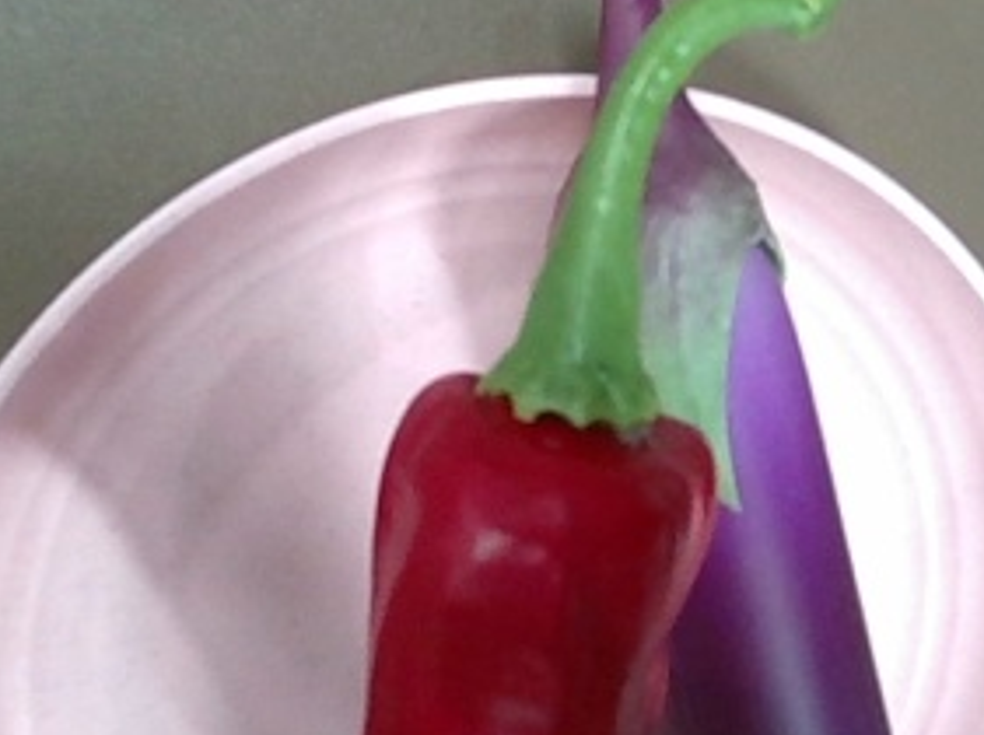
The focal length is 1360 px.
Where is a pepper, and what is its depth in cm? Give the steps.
Location: (548, 502)
Opposite edges: (378, 535), (684, 593)
Size in pixels = √((684 - 378)² + (593 - 535)²) = 311 px
True size ≈ 3.2 cm
Distance from the camera = focal length · true size / size in pixels = 1360 · 3.2 / 311 = 14.0 cm
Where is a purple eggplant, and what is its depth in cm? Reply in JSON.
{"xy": [772, 673], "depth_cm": 19.3}
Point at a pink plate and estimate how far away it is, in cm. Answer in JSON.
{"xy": [120, 659], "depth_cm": 21.3}
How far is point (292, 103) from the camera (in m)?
0.21
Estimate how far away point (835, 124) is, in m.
0.24
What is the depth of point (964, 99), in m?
0.25
